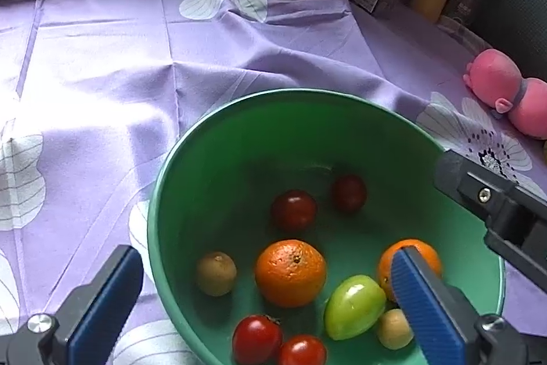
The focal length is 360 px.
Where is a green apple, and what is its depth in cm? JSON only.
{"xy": [354, 307], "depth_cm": 18.6}
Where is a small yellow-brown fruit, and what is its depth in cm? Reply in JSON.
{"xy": [395, 328], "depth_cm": 19.1}
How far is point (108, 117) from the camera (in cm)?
25.8
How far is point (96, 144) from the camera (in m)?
0.230
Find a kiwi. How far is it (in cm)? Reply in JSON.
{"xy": [215, 273], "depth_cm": 19.4}
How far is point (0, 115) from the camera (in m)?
0.227
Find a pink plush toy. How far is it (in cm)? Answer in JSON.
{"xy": [516, 100], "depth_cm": 42.0}
